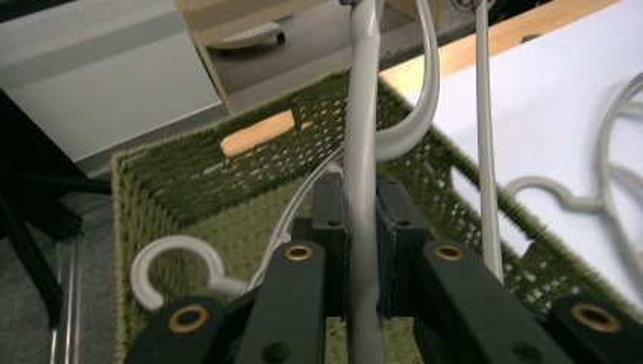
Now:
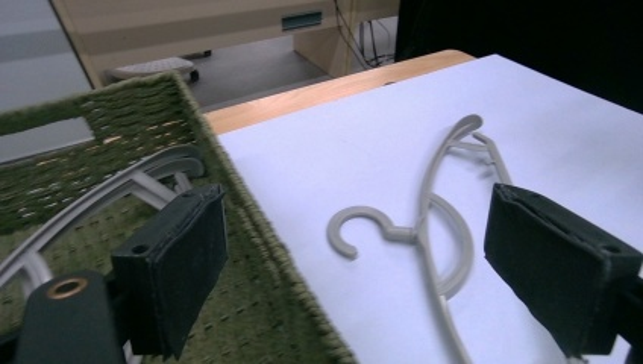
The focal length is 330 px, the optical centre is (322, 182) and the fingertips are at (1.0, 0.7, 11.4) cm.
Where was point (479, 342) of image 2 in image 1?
out of view
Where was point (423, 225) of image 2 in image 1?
[608, 195]
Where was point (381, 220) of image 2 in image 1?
[558, 190]
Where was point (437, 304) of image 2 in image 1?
[637, 271]
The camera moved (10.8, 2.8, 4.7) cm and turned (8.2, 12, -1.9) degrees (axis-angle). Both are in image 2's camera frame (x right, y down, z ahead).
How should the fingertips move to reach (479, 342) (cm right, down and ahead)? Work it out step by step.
Same point in image 1: out of view, so can't triangulate
Depth by eye ≈ 24.9 cm
Right of the camera ≈ 12.0 cm
Down from the camera ≈ 12.2 cm
Offset = (right, down, depth) - fingertips = (12.0, 12.2, 24.9) - (1.0, 0.7, 11.4) = (11.0, 11.5, 13.5) cm
Between the fingers? no
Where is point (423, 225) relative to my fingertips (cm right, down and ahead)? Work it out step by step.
Same point in image 1: (608, 195)
Lens distortion: small
With the camera's turn undone = (608, 195) rotated by (-8.2, -12, 1.9) degrees = (506, 245)
Parallax in x = 506 - 423 = 83 px
Pixels from centre = 506 - 322 = 184 px
Depth = (focal length × move right - pixels from centre × move ahead) / parallax = (330 × 10.8 - 184 × 4.7) / 83 = (3564 - 864.8) / 83 = 2699.2 / 83 = 32.5 cm
Right of the camera ≈ 10.1 cm
Down from the camera ≈ 4.3 cm
Offset = (right, down, depth) - fingertips = (10.1, 4.3, 32.5) - (1.0, 0.7, 11.4) = (9.1, 3.6, 21.1) cm
Between the fingers? no
